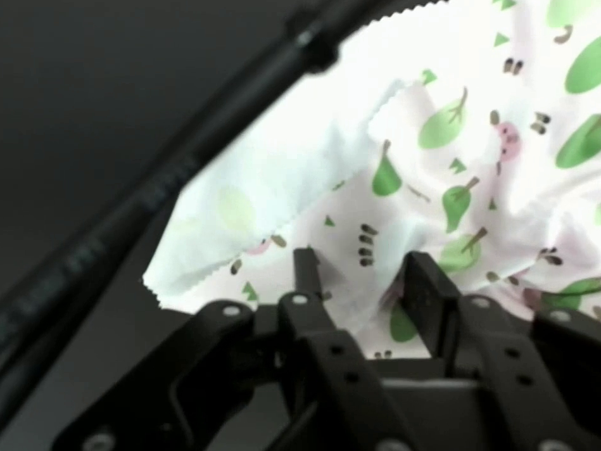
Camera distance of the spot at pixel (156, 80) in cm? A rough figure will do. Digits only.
15
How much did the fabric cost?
Can't tell from the photo.
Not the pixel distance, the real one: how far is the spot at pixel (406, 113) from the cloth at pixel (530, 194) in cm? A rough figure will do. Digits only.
5
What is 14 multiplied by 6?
14 multiplied by 6 is 84.
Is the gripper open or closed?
The gripper is open, with a gap between its fingers.
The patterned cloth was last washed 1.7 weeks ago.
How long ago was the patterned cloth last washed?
It was last washed 1.7 weeks ago.
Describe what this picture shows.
Black gripper fingers are at a crumpled white cloth with a green and pink print on a dark surface, with a black rod-like object crossing the upper left.
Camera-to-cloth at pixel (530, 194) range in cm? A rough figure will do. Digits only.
16
